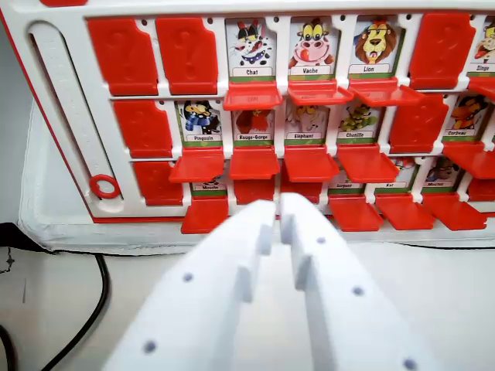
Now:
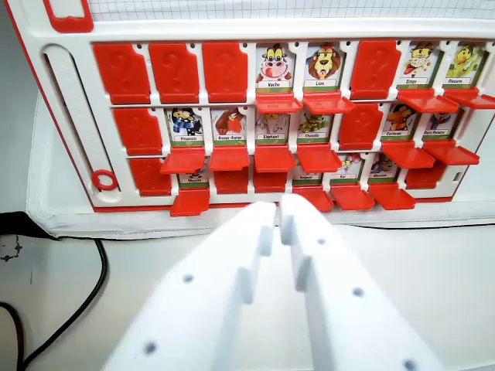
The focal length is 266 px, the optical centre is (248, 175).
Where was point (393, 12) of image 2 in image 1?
out of view
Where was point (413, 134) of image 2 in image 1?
[481, 135]
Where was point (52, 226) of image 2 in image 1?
[47, 238]
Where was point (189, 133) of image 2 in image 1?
[204, 131]
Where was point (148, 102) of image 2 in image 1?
[156, 93]
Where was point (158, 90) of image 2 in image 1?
[167, 77]
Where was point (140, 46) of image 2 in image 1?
[145, 22]
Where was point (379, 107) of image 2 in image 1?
[444, 99]
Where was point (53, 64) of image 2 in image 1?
[41, 46]
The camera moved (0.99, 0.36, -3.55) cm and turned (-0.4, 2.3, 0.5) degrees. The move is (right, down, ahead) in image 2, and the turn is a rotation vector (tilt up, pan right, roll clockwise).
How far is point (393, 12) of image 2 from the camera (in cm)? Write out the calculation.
In image 1: out of view, so can't triangulate
Depth ~ 15.9 cm
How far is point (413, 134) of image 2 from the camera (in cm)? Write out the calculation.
In image 1: (481, 135)
Lens distortion: small
With the camera's turn undone = (481, 135) rotated by (0.4, -2.3, -0.5) degrees = (463, 133)
Shift in x = 463 - 413 = 50 px
Pixels from centre = 463 - 248 = 215 px
Depth = (focal length * move right - pixels from centre * move ahead) / shift = (266 * 0.99 - 215 * (-3.55)) / 50 = (263.34 - (-763.25)) / 50 = 1026.59 / 50 = 20.5 cm
